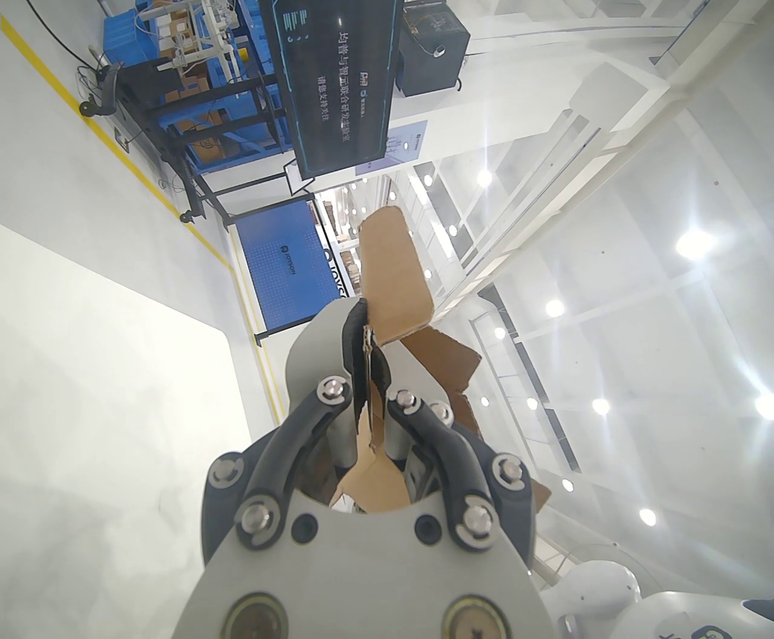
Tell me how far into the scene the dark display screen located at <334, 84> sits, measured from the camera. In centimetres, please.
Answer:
about 180.2cm
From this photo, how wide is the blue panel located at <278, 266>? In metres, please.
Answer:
about 0.853m
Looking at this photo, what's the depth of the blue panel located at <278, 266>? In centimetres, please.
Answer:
about 327.2cm
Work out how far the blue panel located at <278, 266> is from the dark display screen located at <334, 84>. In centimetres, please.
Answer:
about 190.0cm
